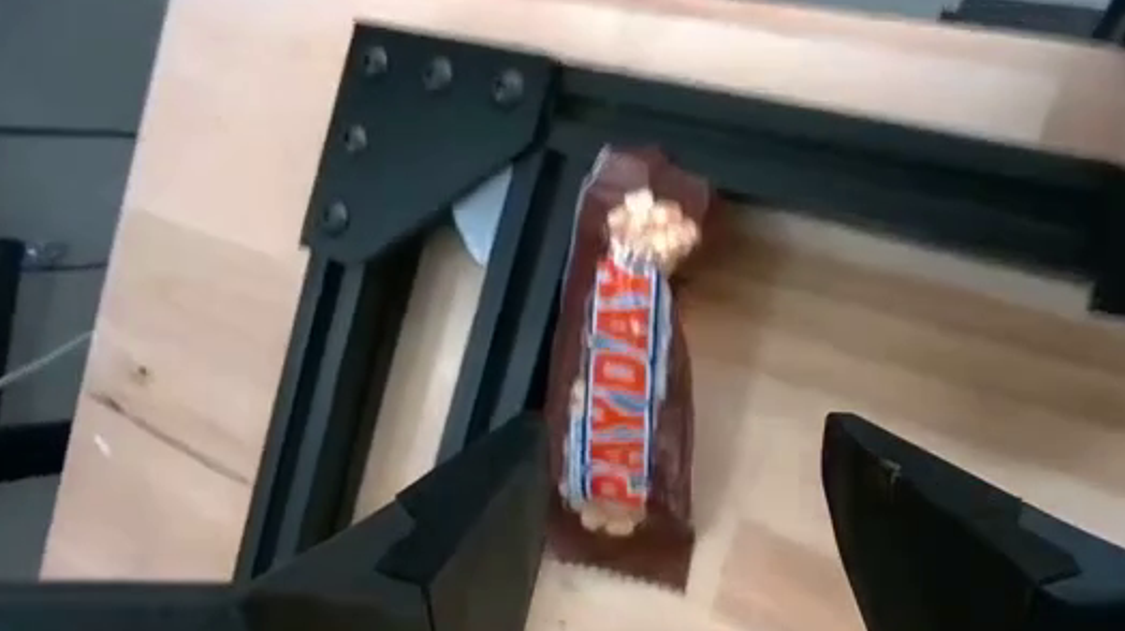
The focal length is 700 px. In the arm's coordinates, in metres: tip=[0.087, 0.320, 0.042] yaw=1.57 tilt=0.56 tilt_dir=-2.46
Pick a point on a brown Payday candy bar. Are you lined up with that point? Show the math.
Brown Payday candy bar: at (627, 374)
Going straight down, the gripper lands at: (760, 428)
Error right in the picture ≈ -0.020 m
Error up in the picture ≈ 0.012 m
Picture right, in the arm's axes = (cos(yaw), sin(yaw)) = (cos(1.57), sin(1.57)) = (0.001, 1.000)
Picture up, in the arm's axes = (-sin(yaw), cos(yaw)) = (-1.000, 0.001)
Move = error right × picture right + error up × picture up = -0.020 × (0.001, 1.000) + 0.012 × (-1.000, 0.001) = (-0.012, -0.020) m
Target = tip + move = (0.087, 0.320) + (-0.012, -0.020) = (0.075, 0.300) m
Length of the move = √((-0.012)² + (-0.020)²) = 0.023 m
Lined up (within 0.02 m)? 0.023 ≥ 0.02, so no
